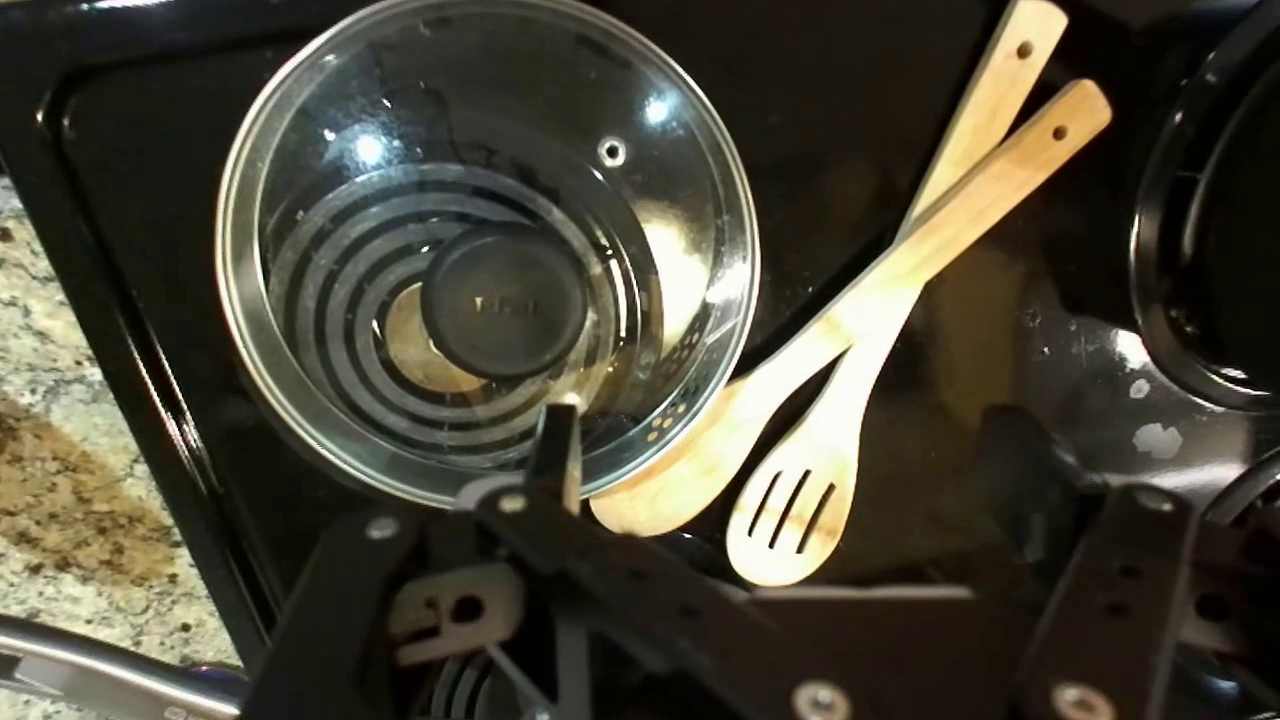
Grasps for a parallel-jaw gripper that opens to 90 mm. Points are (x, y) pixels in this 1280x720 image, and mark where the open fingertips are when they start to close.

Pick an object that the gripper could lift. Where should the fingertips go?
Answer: [[399, 264], [616, 303]]

